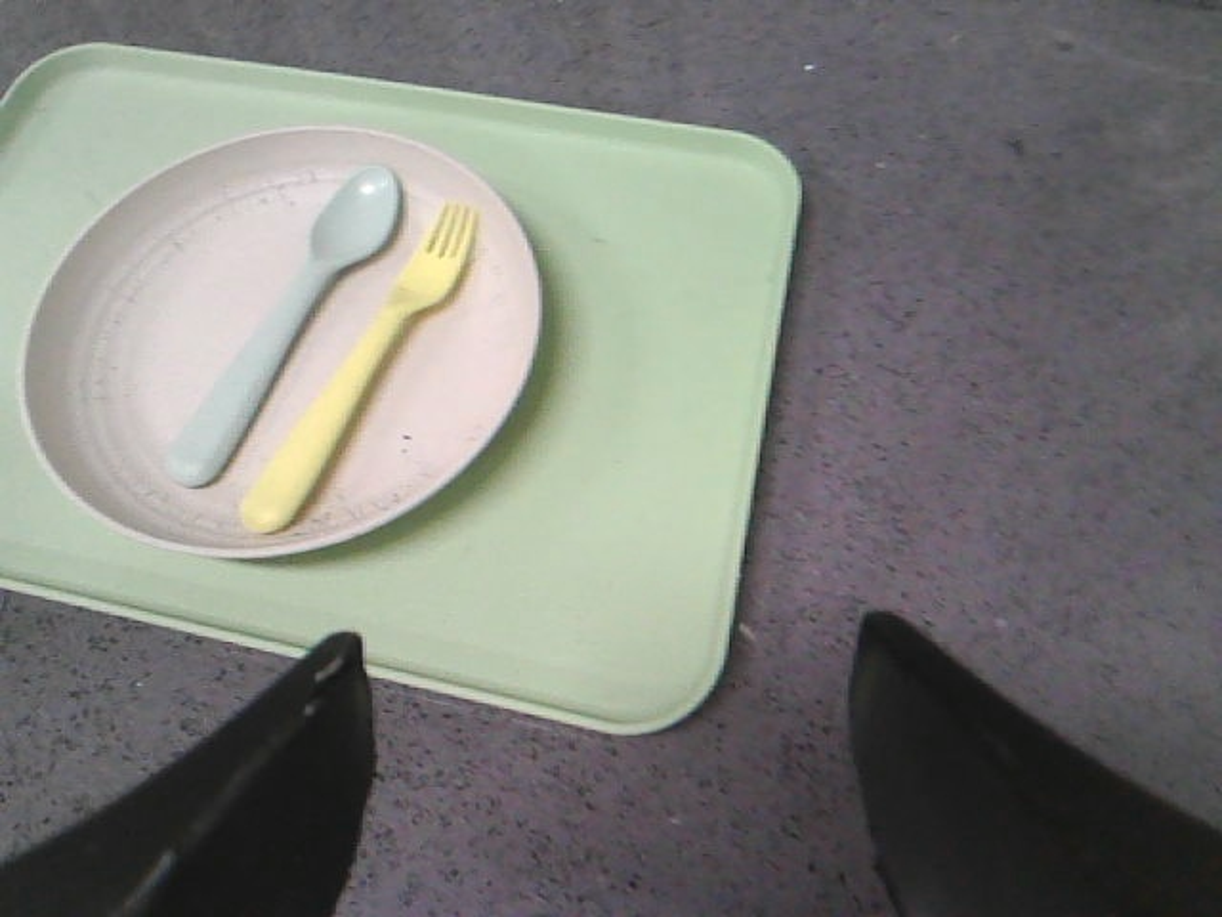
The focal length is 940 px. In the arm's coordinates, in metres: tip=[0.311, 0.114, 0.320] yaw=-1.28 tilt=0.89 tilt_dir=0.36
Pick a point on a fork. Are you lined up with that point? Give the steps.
Fork: at (273, 501)
Going straight down, the gripper lands at: (685, 873)
Gap right in the image ≈ -0.143 m
Gap up in the image ≈ 0.124 m
Image right, in the arm's axes = (cos(yaw), sin(yaw)) = (cos(-1.28), sin(-1.28)) = (0.287, -0.958)
Image up, in the arm's axes = (-sin(yaw), cos(yaw)) = (0.958, 0.287)
Move = gap right × image right + gap up × image up = -0.143 × (0.287, -0.958) + 0.124 × (0.958, 0.287) = (0.078, 0.173) m
Target = tip + move = (0.311, 0.114) + (0.078, 0.173) = (0.389, 0.287) m
Distance to move = √(0.078² + 0.173²) = 0.190 m
Lined up (within 0.02 m)? 0.190 ≥ 0.02, so no
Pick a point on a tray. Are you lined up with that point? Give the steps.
Tray: at (562, 587)
Going straight down, the gripper lands at: (685, 873)
Gap right in the image ≈ -0.038 m
Gap up in the image ≈ 0.092 m
Image right, in the arm's axes = (cos(yaw), sin(yaw)) = (cos(-1.28), sin(-1.28)) = (0.287, -0.958)
Image up, in the arm's axes = (-sin(yaw), cos(yaw)) = (0.958, 0.287)
Move = gap right × image right + gap up × image up = -0.038 × (0.287, -0.958) + 0.092 × (0.958, 0.287) = (0.077, 0.063) m
Target = tip + move = (0.311, 0.114) + (0.077, 0.063) = (0.388, 0.177) m
Distance to move = √(0.077² + 0.063²) = 0.099 m
Lined up (within 0.02 m)? 0.099 ≥ 0.02, so no
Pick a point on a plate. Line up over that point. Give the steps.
Plate: at (149, 304)
Going straight down, the gripper lands at: (685, 873)
Gap right in the image ≈ -0.210 m
Gap up in the image ≈ 0.217 m
Image right, in the arm's axes = (cos(yaw), sin(yaw)) = (cos(-1.28), sin(-1.28)) = (0.287, -0.958)
Image up, in the arm's axes = (-sin(yaw), cos(yaw)) = (0.958, 0.287)
Move = gap right × image right + gap up × image up = -0.210 × (0.287, -0.958) + 0.217 × (0.958, 0.287) = (0.148, 0.263) m
Target = tip + move = (0.311, 0.114) + (0.148, 0.263) = (0.459, 0.377) m
Distance to move = √(0.148² + 0.263²) = 0.302 m
Already lined up (within 0.02 m)? 0.302 ≥ 0.02, so no
